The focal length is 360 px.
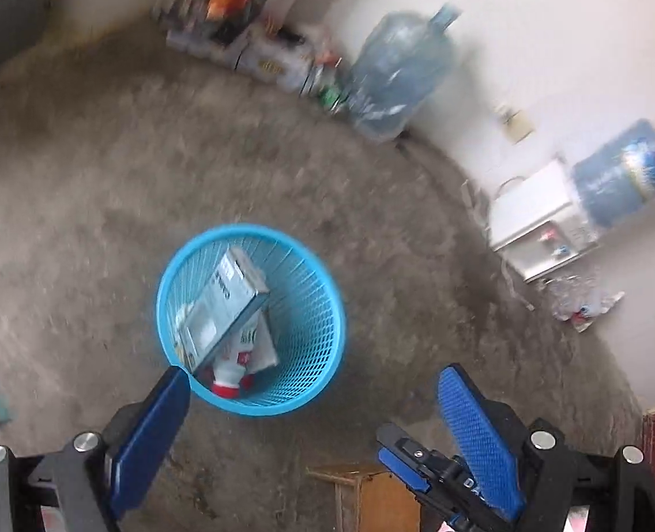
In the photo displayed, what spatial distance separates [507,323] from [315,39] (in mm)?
1123

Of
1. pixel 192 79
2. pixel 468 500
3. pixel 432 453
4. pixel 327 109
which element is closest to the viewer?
pixel 468 500

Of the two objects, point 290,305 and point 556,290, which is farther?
point 556,290

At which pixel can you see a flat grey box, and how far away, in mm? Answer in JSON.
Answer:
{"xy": [228, 302], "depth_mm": 429}

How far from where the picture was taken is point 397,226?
0.967 metres

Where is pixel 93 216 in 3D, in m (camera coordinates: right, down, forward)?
(-0.451, -0.100, 0.576)

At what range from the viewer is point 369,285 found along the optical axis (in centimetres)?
83.0

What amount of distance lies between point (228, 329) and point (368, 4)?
113.3 cm

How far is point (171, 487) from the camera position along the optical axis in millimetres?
463

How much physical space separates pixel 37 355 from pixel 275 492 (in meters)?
0.488

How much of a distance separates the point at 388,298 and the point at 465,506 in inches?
26.47

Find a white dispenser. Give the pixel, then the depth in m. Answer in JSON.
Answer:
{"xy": [539, 222], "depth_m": 1.029}

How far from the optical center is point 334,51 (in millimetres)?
1036

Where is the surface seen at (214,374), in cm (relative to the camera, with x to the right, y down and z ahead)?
(-16.6, 15.9, 48.5)

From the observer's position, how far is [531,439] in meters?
0.070

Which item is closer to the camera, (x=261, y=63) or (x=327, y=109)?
(x=261, y=63)

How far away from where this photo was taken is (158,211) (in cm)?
64.9

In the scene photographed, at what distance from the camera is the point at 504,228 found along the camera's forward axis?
116.8 cm

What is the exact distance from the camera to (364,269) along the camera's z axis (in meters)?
0.842

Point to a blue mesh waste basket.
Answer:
[308, 314]
